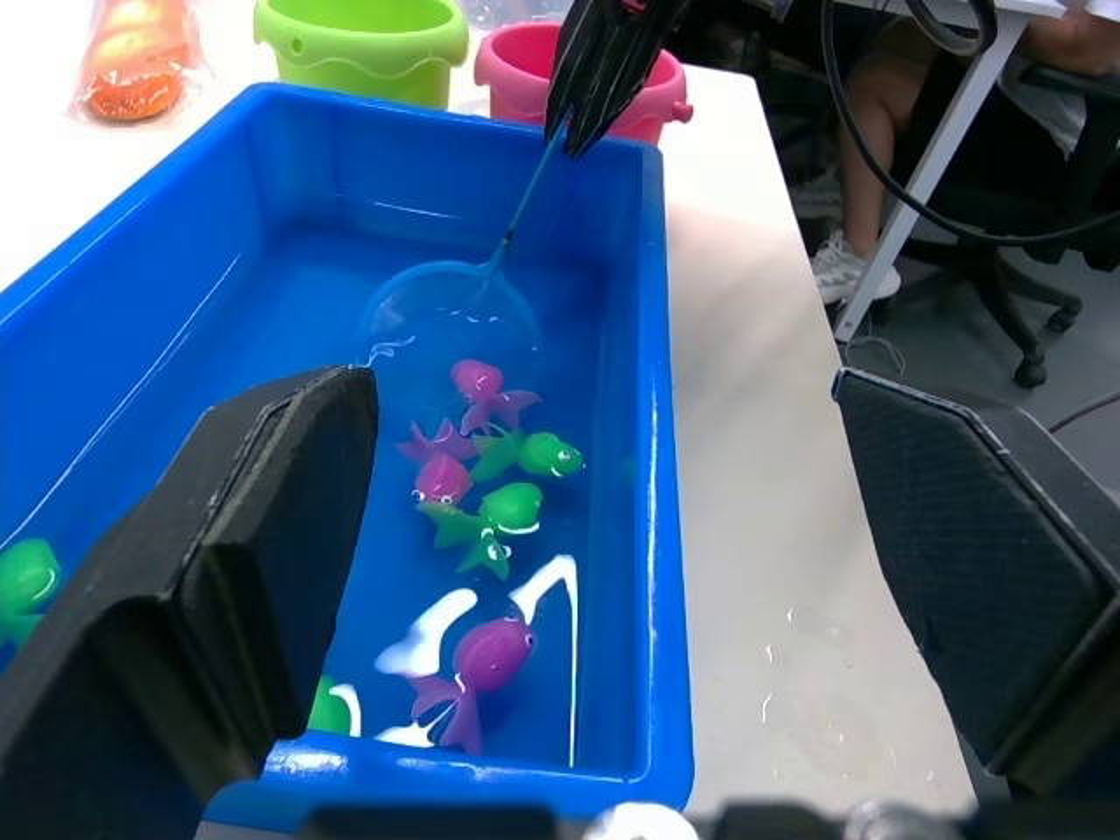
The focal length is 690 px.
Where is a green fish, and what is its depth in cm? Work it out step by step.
Position in the image: (511, 508)
Edge pixels: (436, 547), (537, 525)
Apparent size = √((537 - 436)² + (547 - 525)²) = 103 px
Physical size ≈ 3.4 cm
Distance from the camera = focal length · physical size / apparent size = 690 · 3.4 / 103 = 22.8 cm
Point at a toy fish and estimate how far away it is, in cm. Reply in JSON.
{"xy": [496, 648], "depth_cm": 19.4}
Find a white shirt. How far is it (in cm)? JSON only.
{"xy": [1059, 112], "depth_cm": 120.3}
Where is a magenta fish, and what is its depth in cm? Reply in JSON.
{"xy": [445, 480], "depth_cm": 23.6}
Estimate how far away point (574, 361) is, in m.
0.306
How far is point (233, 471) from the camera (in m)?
0.063
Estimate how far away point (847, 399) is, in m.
0.095
